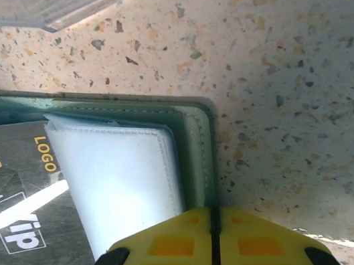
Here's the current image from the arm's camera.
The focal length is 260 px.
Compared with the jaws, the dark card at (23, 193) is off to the left.
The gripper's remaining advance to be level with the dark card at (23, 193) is 17 mm.
